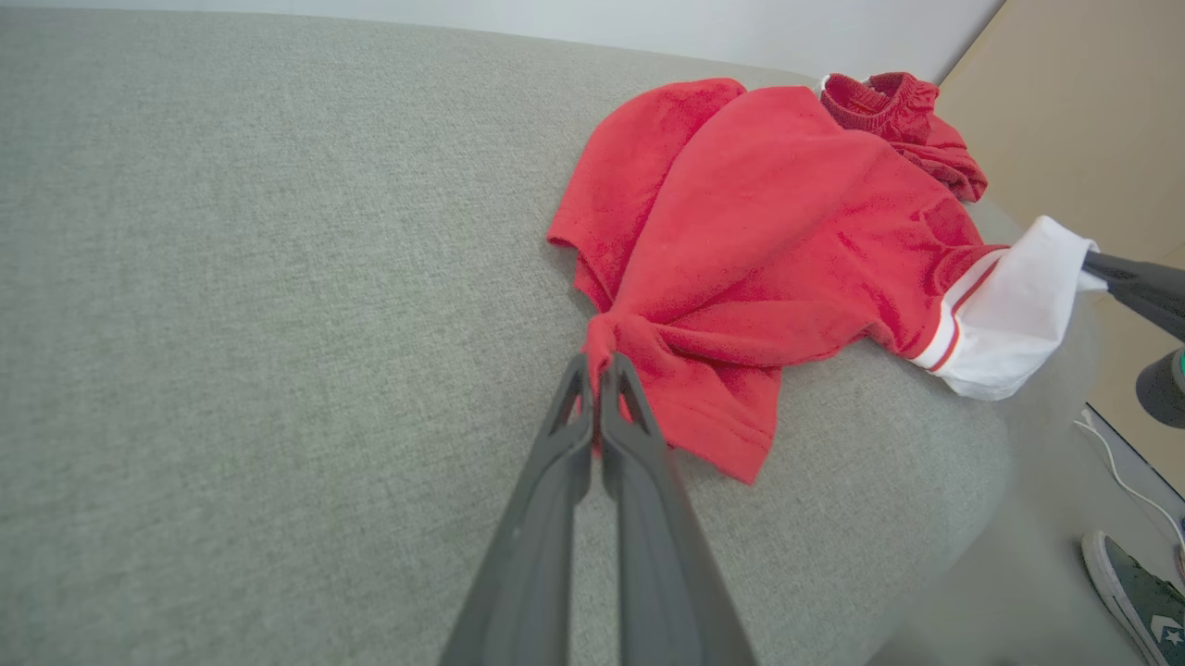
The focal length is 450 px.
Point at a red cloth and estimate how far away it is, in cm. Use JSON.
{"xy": [771, 241], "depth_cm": 20.6}
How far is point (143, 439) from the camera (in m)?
0.118
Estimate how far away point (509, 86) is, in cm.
28.2
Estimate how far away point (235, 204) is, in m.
0.168
